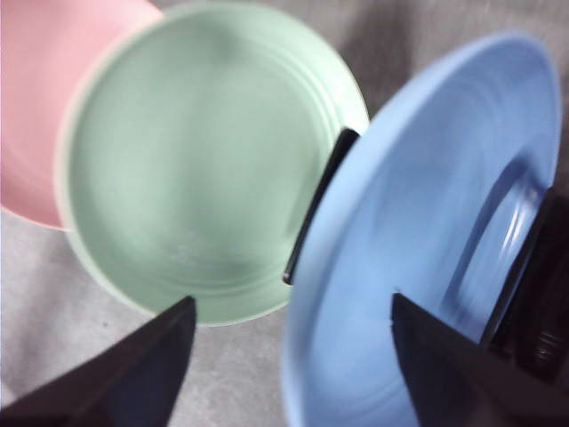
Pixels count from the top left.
to point at the green plate at pixel (200, 133) how must the gripper move in left right and up down
A. left by 5.9 cm; up by 2.6 cm B. right by 5.9 cm; down by 2.6 cm C. left by 5.9 cm; down by 2.6 cm D. right by 5.9 cm; up by 2.6 cm
A
Of the pink plate at pixel (54, 39) and the blue plate at pixel (428, 209), which is nearer to your fingertips?
A. the blue plate B. the pink plate
A
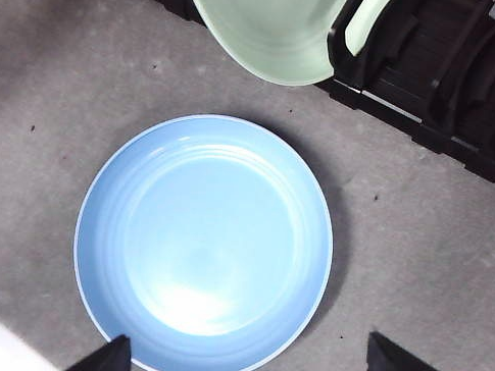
to point at the black rack at pixel (459, 71) how must the gripper move in left right and up down
A. left by 14.5 cm; up by 6.5 cm B. right by 14.5 cm; up by 6.5 cm C. left by 14.5 cm; down by 6.5 cm D. right by 14.5 cm; down by 6.5 cm
B
